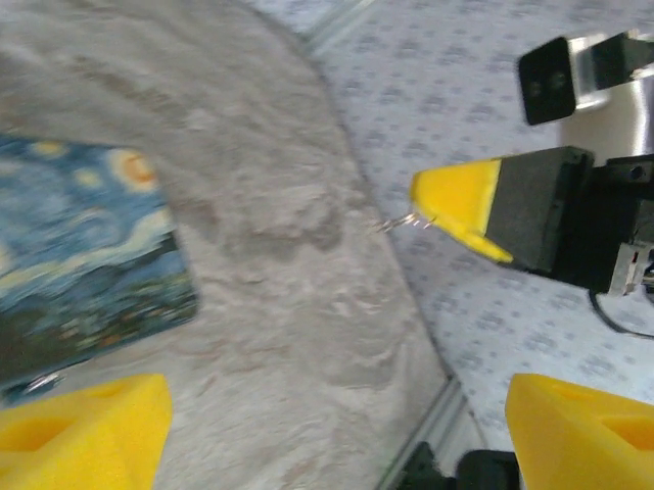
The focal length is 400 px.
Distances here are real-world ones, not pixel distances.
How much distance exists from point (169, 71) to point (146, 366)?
0.323 m

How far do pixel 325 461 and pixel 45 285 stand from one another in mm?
332

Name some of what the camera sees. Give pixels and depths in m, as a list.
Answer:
- patterned wall (480,113): 0.665 m

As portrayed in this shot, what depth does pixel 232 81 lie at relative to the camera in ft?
1.767

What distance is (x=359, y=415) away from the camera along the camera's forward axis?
491 mm

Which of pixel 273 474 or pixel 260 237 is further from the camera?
pixel 260 237

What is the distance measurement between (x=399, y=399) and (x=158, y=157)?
17.84 inches

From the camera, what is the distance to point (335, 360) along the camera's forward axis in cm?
49.6

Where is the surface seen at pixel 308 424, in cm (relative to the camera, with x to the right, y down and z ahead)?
(-1.8, 18.8, 41.9)

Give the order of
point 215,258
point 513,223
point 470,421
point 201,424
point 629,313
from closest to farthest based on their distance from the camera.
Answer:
point 513,223
point 201,424
point 215,258
point 629,313
point 470,421

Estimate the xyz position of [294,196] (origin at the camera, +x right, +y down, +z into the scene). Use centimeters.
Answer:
(-4.2, -6.7, 55.7)

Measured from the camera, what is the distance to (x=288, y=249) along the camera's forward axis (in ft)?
1.649

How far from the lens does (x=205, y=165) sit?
442mm

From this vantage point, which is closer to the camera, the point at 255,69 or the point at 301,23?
the point at 255,69

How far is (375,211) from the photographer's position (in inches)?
29.70

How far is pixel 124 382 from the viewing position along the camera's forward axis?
0.085 meters

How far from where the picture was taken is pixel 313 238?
55.6 centimetres

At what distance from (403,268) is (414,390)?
8.89 inches
